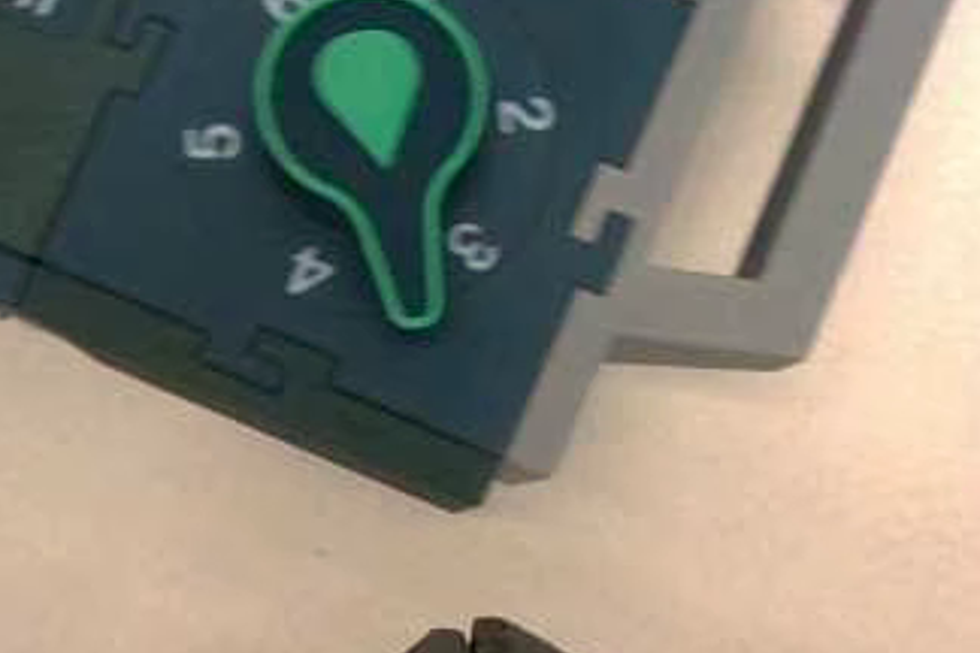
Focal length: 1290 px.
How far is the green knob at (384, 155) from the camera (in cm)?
23.2
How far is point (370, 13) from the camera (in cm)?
23.2
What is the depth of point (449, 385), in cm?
24.5
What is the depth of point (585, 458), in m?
0.33
